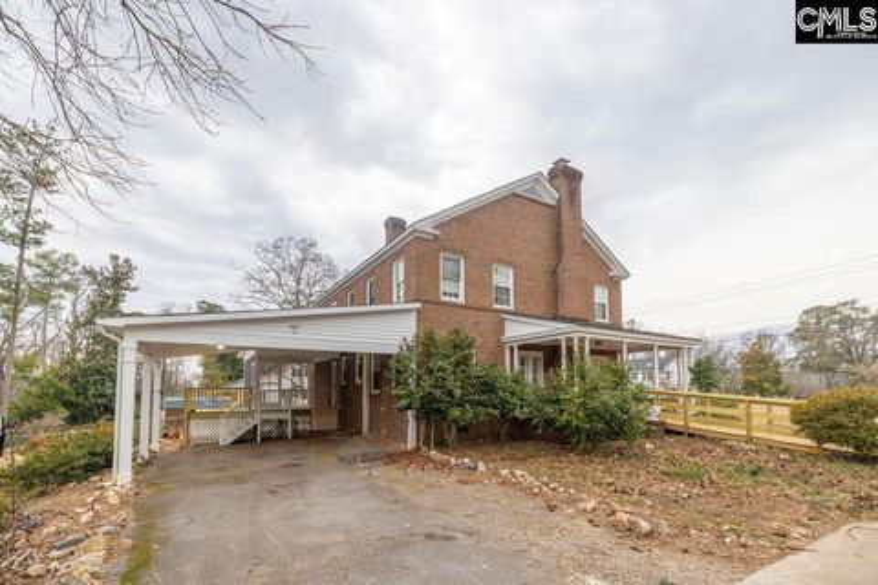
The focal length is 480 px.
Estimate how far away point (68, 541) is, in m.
5.496
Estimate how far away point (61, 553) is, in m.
5.145
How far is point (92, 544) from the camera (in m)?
5.410
